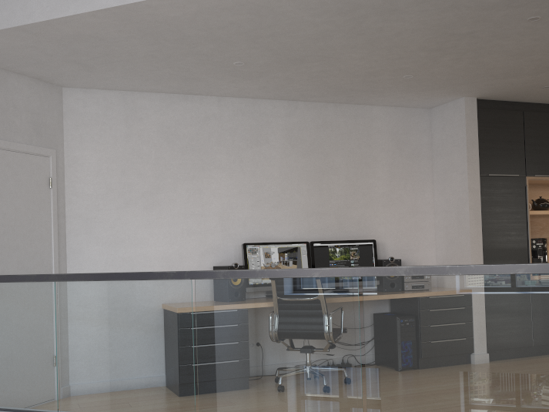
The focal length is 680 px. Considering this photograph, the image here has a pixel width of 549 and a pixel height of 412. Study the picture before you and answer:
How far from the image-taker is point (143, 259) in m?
6.23

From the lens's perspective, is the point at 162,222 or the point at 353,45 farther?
the point at 162,222

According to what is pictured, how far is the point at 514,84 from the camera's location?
6466mm

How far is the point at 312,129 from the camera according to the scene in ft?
22.8

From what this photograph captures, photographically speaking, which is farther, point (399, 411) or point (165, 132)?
point (165, 132)

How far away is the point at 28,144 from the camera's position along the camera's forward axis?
565 cm

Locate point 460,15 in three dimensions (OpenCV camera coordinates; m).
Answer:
(1.21, -1.25, 4.49)

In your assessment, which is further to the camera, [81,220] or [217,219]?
[217,219]

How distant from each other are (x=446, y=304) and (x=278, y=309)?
0.92 m

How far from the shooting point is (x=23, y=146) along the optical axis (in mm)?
5588

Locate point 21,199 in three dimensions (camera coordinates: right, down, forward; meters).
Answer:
(-2.04, -0.05, 5.53)

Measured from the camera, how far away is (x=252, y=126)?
6.71 metres

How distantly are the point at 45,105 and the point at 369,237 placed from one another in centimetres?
339

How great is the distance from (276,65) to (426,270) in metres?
2.70

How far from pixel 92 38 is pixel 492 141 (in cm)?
420

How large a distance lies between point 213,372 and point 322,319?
0.74 m

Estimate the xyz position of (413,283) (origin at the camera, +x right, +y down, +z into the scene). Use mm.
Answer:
(710, 395, 3474)

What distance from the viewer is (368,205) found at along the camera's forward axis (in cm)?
712

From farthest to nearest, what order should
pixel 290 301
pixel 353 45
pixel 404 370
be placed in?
pixel 353 45 > pixel 290 301 > pixel 404 370

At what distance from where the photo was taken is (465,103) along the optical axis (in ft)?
22.8

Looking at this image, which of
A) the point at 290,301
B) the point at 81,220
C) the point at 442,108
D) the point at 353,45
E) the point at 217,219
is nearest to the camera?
the point at 290,301

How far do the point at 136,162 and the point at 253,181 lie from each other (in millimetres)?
1141

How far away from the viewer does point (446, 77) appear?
6.13 meters
